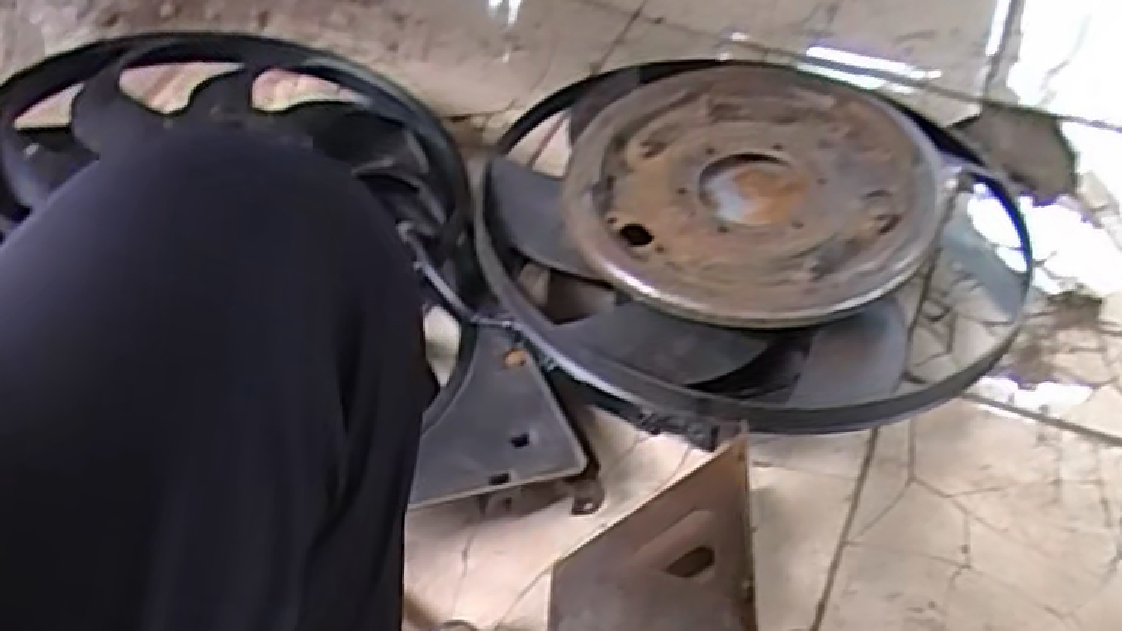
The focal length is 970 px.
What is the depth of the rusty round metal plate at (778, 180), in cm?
77.6
